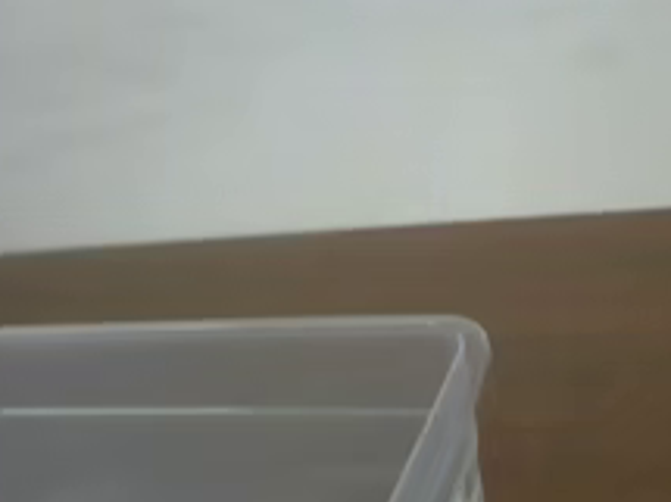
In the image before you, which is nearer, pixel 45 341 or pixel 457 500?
pixel 457 500

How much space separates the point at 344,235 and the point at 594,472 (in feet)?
0.99

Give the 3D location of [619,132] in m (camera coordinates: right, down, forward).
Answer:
(0.173, -0.072, 0.603)

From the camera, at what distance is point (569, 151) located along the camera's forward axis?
0.62 meters

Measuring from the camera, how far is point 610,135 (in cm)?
60.5

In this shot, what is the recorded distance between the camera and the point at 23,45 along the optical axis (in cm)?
71.3

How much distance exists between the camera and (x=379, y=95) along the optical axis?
2.114ft

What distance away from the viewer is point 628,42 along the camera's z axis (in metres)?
0.58

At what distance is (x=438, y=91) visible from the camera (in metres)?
0.63

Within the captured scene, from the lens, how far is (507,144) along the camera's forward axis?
631mm

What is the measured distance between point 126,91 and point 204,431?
40.1 cm

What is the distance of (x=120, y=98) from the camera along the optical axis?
2.319 feet

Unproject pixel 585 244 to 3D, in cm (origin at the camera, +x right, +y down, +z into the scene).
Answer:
(14.3, -0.4, 56.4)

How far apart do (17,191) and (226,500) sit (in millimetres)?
463

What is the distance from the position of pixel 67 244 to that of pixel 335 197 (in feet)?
0.70

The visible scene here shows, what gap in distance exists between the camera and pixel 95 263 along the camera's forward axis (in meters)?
0.69

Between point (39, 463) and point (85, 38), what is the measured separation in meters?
0.38

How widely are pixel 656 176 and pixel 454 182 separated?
129 mm

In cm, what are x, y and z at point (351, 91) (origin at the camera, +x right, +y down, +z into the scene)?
(1.3, -9.8, 65.0)
